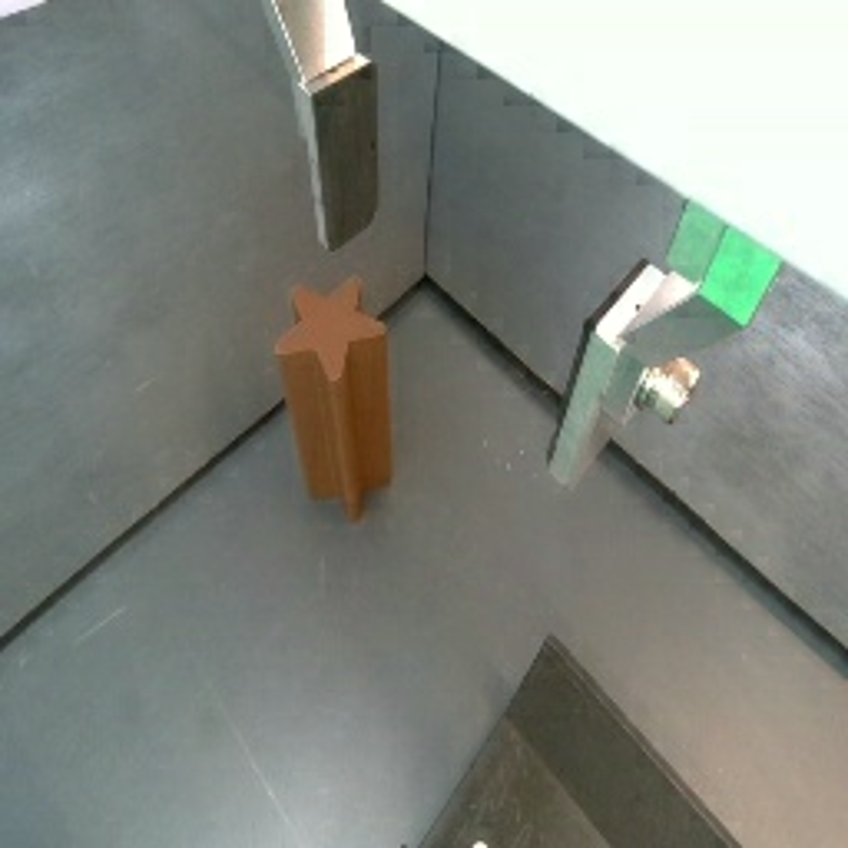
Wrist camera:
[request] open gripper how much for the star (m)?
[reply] Width-wise, the star comes in at 0.052 metres.
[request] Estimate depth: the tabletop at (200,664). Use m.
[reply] The photo places the tabletop at a depth of 0.279 metres.
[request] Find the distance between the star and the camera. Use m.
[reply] The distance between the lens and the star is 0.248 metres.
